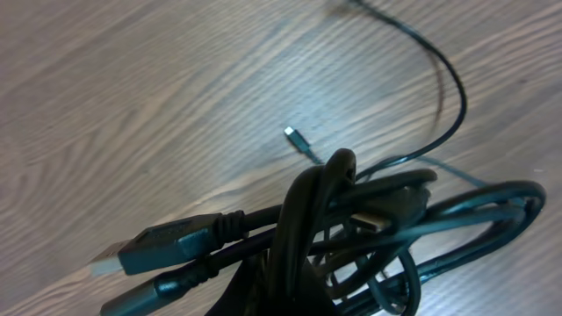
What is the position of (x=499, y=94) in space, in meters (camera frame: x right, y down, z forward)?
(0.218, -0.064, 0.283)

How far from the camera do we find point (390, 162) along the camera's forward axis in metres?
0.289

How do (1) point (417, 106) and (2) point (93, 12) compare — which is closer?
(1) point (417, 106)

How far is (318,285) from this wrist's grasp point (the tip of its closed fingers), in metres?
0.031

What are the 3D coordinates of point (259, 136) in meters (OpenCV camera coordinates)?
(-0.023, -0.023, 0.297)

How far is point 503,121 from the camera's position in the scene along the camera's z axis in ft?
0.929

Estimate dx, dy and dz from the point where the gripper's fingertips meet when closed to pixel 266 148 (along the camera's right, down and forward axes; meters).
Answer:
(-0.015, -0.044, 0.201)

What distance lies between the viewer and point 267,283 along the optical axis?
0.230 feet

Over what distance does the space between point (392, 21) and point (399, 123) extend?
104 millimetres

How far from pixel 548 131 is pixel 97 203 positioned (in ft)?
1.545

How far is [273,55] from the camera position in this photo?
0.296 metres

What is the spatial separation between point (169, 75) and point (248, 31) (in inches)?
3.75

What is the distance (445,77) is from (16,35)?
463 mm

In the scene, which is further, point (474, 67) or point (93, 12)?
point (93, 12)

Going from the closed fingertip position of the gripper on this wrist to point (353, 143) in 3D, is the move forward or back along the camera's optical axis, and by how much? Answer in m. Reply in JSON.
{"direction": "forward", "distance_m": 0.197}

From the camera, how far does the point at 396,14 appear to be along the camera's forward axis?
289 millimetres

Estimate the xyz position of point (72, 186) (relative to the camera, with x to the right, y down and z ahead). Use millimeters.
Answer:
(-229, 31, 309)

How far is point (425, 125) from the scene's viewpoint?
287 millimetres

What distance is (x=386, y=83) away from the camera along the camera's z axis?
0.290m

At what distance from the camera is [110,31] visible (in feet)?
1.007

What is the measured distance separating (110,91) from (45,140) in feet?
0.299

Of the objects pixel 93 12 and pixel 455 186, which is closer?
pixel 455 186

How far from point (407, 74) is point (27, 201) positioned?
0.430 meters

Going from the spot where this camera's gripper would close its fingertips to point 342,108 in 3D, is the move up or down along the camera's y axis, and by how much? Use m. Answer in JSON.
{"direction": "up", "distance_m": 0.085}

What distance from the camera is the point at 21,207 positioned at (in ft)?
1.025
